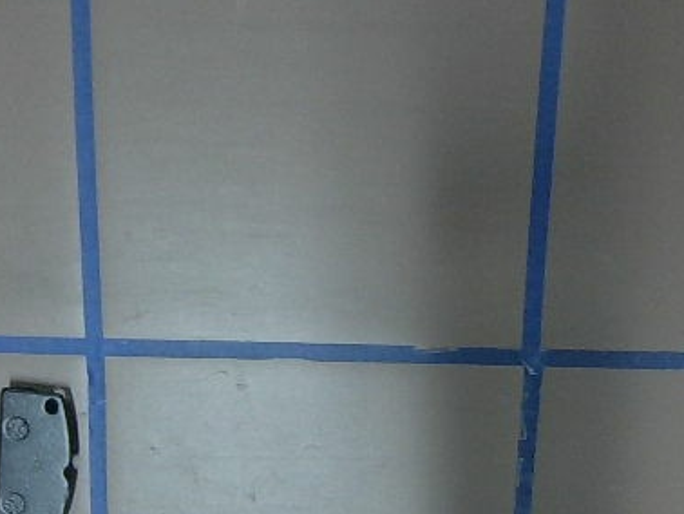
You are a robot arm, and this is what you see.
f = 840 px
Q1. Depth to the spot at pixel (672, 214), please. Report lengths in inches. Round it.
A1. Around 17 inches.

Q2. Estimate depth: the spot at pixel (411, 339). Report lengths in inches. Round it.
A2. Around 18 inches.

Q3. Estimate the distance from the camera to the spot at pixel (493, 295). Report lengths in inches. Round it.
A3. Around 18 inches.

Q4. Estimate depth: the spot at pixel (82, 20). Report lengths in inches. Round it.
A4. Around 17 inches.

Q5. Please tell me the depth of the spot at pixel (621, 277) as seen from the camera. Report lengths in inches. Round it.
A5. Around 18 inches.

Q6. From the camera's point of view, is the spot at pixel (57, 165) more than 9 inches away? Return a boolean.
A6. True

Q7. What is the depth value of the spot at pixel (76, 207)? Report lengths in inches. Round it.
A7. Around 18 inches.

